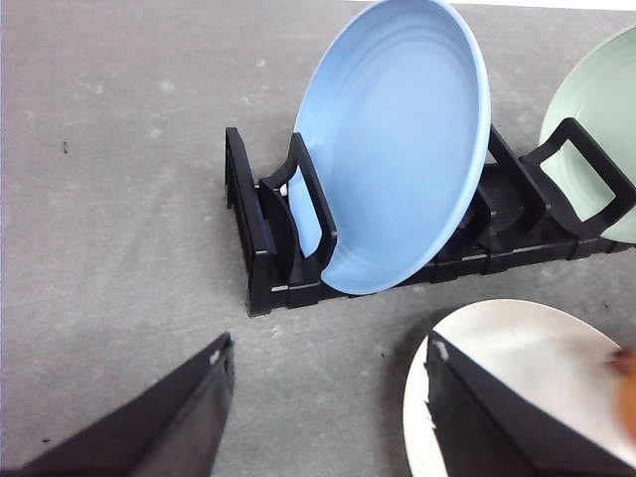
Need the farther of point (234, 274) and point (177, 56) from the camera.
Point (177, 56), it's more distant.
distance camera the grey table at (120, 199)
Looks like 384 millimetres.
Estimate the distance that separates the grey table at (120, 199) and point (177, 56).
They're about 226 millimetres apart.
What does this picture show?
It shows a robot gripper's view of plates standing in a rack, with another plate lying on the surface nearby.
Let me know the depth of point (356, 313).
I'd say 358 millimetres.
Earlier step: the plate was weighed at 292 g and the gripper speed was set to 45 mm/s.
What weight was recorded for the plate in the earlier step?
The plate was recorded at 292 g.
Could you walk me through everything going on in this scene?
A slotted rack sits on a grey surface, holding a light blue plate and a pale green one on edge. A white plate lies at the lower right with a blurry orange-red object in front of it. Two gripper fingers reach in from the bottom edge.
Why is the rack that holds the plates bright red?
It isn't red; it's black.
